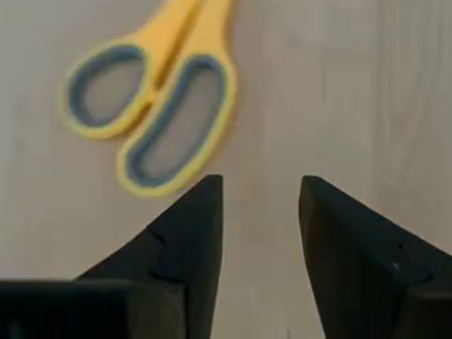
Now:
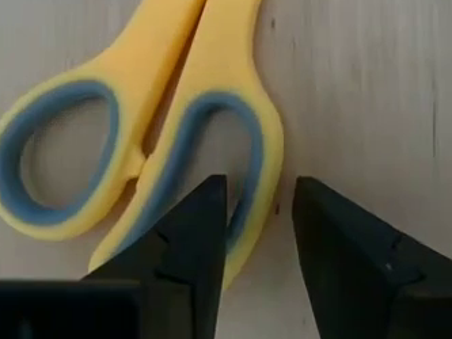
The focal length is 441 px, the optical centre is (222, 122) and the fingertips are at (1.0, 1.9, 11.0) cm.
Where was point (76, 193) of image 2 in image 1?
[114, 109]
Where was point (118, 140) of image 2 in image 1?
[143, 79]
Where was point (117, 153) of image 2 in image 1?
[141, 87]
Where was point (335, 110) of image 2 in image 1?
[269, 73]
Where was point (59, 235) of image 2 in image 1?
[100, 135]
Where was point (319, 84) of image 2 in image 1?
[261, 57]
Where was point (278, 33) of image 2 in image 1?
[239, 29]
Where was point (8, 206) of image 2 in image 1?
[70, 116]
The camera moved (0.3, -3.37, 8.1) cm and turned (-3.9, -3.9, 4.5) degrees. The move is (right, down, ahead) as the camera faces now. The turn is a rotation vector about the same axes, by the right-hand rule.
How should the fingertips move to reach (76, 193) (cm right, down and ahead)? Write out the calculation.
Same point in image 1: (114, 109)
Lens distortion: small
Without the rotation = (114, 109) rotated by (3.9, 3.9, -4.5) degrees = (143, 87)
Shift in y = 87 − 193 = -106 px
Pixels from centre = 87 − 122 = -35 px
Depth = (focal length × move down − pixels from centre × move ahead) ÷ shift = (441 × (-3.37) − (-35) × 8.1) ÷ (-106) = (-1486.17 − (-283.5)) ÷ (-106) = -1202.67 ÷ (-106) = 11.3 cm
Right of the camera = (x − centre x) × depth ÷ focal length = (76 − 222) × 11.3 ÷ 441 = -3.7 cm
Down from the camera = (y − centre y) × depth ÷ focal length = (193 − 122) × 11.3 ÷ 441 = 1.8 cm
Offset = (right, down, depth) − fingertips = (-3.7, 1.8, 11.3) − (1.0, 1.9, 11.0) = (-4.7, -0.1, 0.3) cm
Between the fingers? maybe
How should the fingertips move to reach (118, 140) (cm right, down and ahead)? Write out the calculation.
Same point in image 1: (143, 79)
Lens distortion: small
Without the rotation = (143, 79) rotated by (3.9, 3.9, -4.5) degrees = (169, 54)
Shift in y = 54 − 140 = -86 px
Pixels from centre = 54 − 122 = -68 px
Depth = (focal length × move down − pixels from centre × move ahead) ÷ shift = (441 × (-3.37) − (-68) × 8.1) ÷ (-86) = (-1486.17 − (-550.8)) ÷ (-86) = -935.37 ÷ (-86) = 10.9 cm
Right of the camera = (x − centre x) × depth ÷ focal length = (118 − 222) × 10.9 ÷ 441 = -2.6 cm
Down from the camera = (y − centre y) × depth ÷ focal length = (140 − 122) × 10.9 ÷ 441 = 0.4 cm
Offset = (right, down, depth) − fingertips = (-2.6, 0.4, 10.9) − (1.0, 1.9, 11.0) = (-3.6, -1.5, -0.1) cm
Between the fingers? maybe
